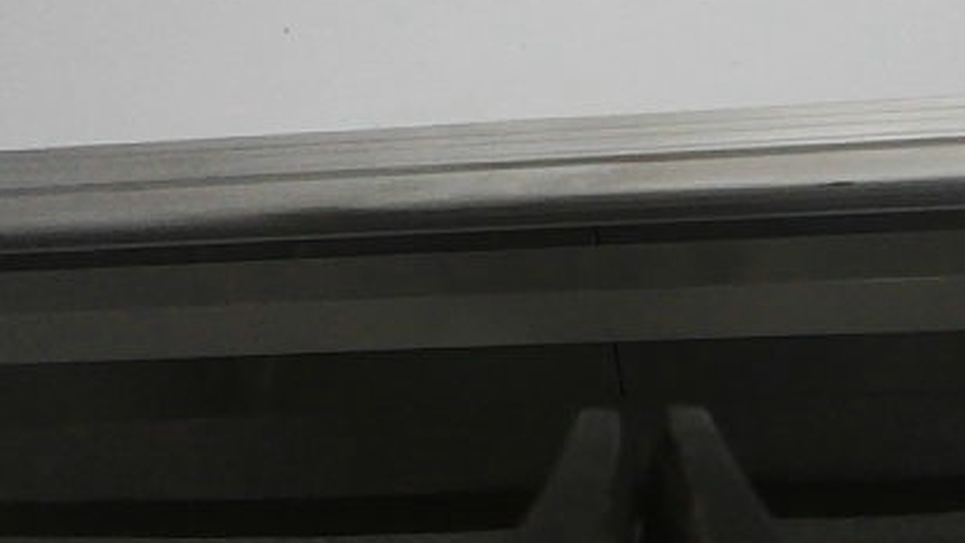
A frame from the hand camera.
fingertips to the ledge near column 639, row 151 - 5.2 in
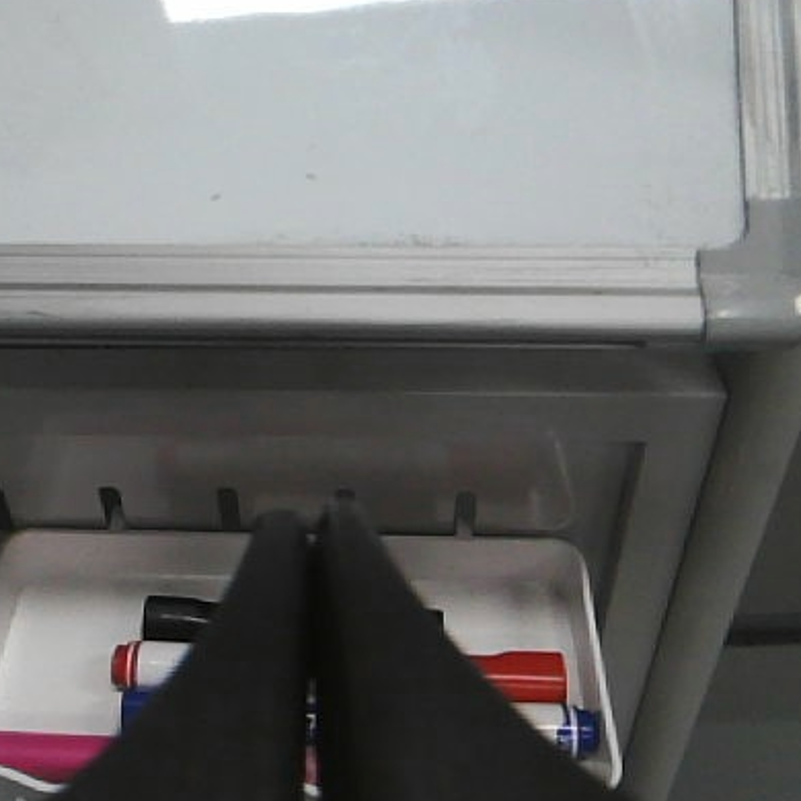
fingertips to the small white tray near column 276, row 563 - 0.8 in
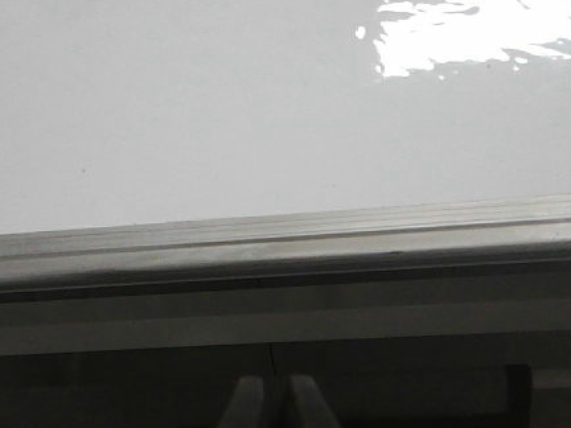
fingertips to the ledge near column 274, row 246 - 5.1 in
